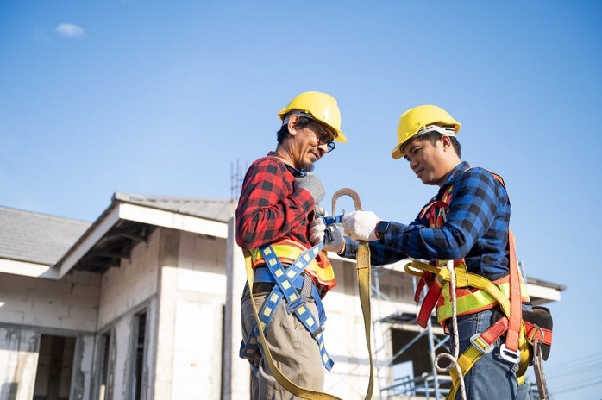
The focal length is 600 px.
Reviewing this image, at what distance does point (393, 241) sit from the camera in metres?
2.98

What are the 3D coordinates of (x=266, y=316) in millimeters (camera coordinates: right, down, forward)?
(-166, 570, 2911)

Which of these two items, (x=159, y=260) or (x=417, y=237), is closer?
(x=417, y=237)

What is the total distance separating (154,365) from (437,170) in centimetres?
801

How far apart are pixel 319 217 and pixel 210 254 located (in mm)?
8248

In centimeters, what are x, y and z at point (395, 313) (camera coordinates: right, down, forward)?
(207, 249, 1310)

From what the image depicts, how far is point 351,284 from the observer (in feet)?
42.7

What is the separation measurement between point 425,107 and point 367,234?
901mm

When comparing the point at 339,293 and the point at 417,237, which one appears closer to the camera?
the point at 417,237

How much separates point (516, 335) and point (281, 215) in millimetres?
1260

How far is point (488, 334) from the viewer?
2764 millimetres

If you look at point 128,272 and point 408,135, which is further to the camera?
point 128,272

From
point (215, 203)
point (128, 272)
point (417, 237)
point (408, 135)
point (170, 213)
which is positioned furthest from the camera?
point (215, 203)

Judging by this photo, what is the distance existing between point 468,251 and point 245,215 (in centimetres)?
111

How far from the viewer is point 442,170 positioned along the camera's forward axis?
3310mm

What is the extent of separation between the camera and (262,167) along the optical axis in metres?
3.28

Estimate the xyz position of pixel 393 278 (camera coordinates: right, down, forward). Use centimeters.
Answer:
(222, 189, 1432)

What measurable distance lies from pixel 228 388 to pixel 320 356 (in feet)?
20.3

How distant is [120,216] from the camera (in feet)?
33.3

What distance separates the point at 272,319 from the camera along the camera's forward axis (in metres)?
2.92

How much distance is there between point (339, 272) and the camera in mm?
13032

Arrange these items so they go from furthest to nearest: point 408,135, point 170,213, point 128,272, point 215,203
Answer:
point 215,203
point 128,272
point 170,213
point 408,135

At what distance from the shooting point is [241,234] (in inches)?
118
